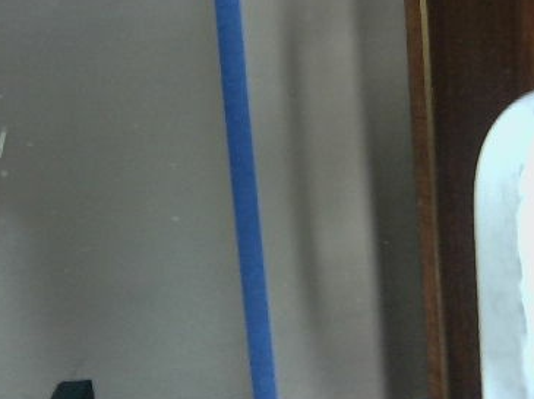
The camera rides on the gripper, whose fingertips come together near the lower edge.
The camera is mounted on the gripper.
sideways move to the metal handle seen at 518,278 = Right 1.6 in
